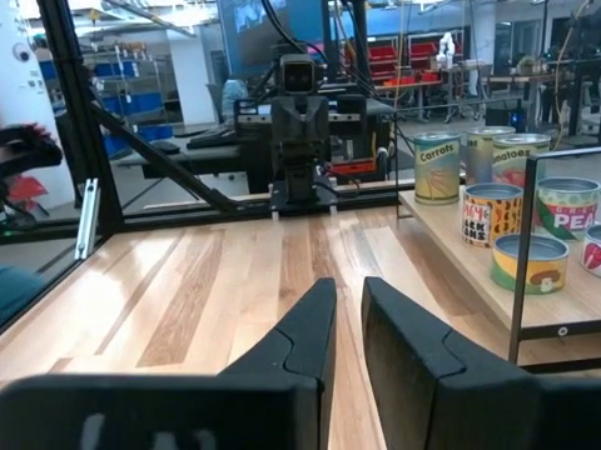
If you measured straight from the surface at (408, 369) to the surface at (313, 184) with a ruler, what would you get? Tell me briefly.
Best guess: 0.699 metres.
Q: distance between the surface at (195, 341) and the surface at (307, 175)? Tell me briefly.
~0.414 metres
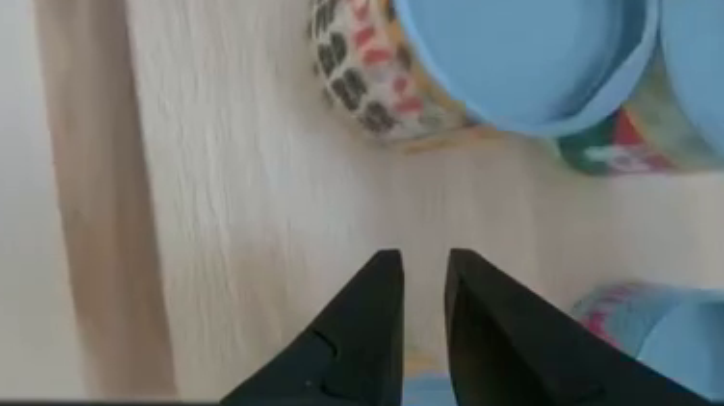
If you measured straight from the surface at (696, 195) to the surface at (141, 2) with a ruler, what would you get? Tell me briefly.
Best guess: 0.181 metres.
Q: distance between the surface at (372, 191) and the surface at (343, 312)? Tell me briefly.
~0.089 metres
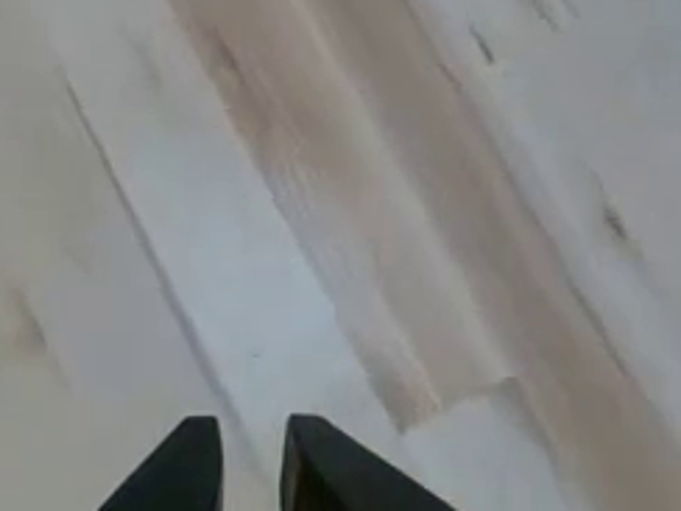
If you measured straight from the surface at (196, 319) to the surface at (442, 423) with a ruler, what would you get? Tell me briefly.
Best guess: 0.086 metres.
Q: distance between the surface at (481, 445) and the surface at (358, 453)? Tell me briefly.
~0.216 metres
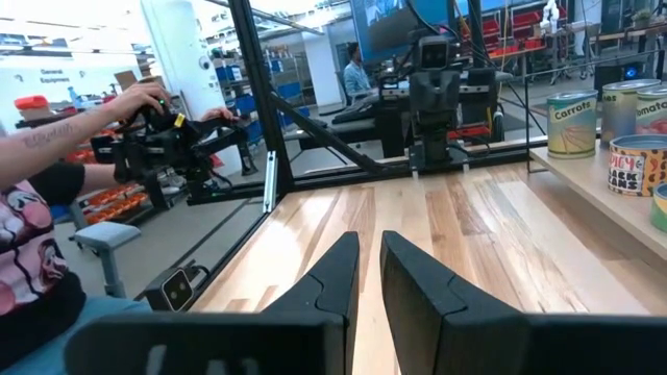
If you measured straight from the surface at (203, 52) to the surface at (398, 24) with a ruler, what would you get? Tell me briefly.
Best guess: 2.941 metres.
Q: distance between the surface at (419, 117) and the surface at (295, 164)? Tell me briefly.
~0.396 metres
